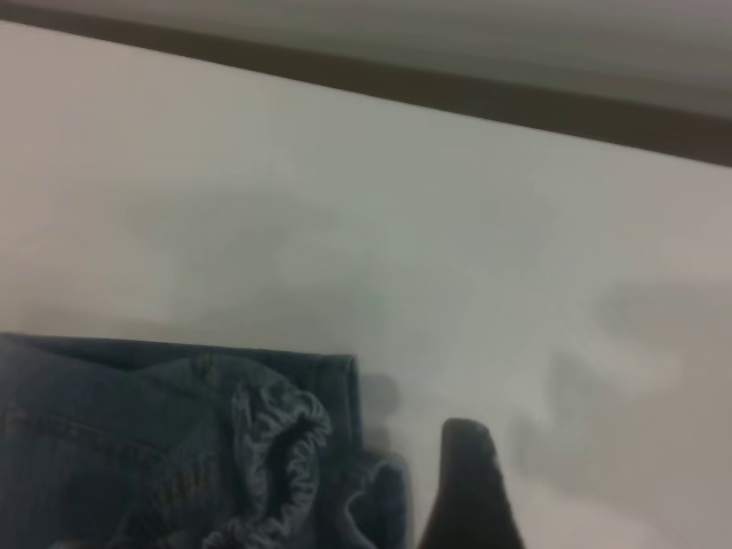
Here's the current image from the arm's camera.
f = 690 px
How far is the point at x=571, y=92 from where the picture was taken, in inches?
About 17.0 in from the camera.
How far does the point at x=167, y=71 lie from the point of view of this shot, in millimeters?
It's 412 mm away.
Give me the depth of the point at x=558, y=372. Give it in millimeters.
About 337 mm.
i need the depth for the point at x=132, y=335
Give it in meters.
0.394 m from the camera.
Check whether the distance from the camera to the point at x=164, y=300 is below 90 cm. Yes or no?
yes
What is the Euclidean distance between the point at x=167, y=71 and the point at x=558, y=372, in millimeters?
Close to 278 mm.
